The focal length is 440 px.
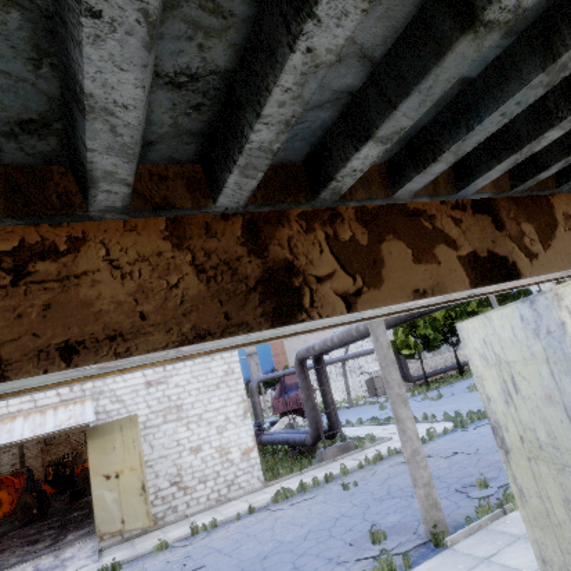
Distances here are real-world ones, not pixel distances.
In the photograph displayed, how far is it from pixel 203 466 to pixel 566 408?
17631 mm

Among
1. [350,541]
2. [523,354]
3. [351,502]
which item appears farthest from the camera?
[351,502]

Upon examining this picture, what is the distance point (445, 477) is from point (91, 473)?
1299 cm

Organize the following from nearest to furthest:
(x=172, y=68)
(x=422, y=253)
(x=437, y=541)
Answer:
(x=172, y=68), (x=422, y=253), (x=437, y=541)

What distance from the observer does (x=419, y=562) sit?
28.6 feet

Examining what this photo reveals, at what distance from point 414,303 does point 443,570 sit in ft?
25.3

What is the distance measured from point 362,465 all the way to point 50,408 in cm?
1221

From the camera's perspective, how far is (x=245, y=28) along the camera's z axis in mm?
1295

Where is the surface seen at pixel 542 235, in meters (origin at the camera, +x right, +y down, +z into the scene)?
(1.87, -0.37, 3.04)

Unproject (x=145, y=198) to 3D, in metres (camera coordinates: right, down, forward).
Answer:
(-0.60, -0.39, 1.95)

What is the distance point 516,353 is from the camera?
4902 millimetres

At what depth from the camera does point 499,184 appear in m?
2.86

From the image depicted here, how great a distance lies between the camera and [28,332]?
5.80 ft

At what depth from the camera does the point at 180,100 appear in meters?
1.56

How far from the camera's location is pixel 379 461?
59.9 feet

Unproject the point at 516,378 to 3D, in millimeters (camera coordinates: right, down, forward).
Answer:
(2699, 1064, 5036)

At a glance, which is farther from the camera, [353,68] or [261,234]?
[261,234]

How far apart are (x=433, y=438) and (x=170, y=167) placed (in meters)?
20.1

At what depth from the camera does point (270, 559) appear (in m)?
11.3

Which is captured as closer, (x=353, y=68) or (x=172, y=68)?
(x=172, y=68)

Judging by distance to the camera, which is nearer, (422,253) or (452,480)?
(422,253)

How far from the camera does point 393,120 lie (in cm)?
168

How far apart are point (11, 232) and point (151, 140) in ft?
2.19
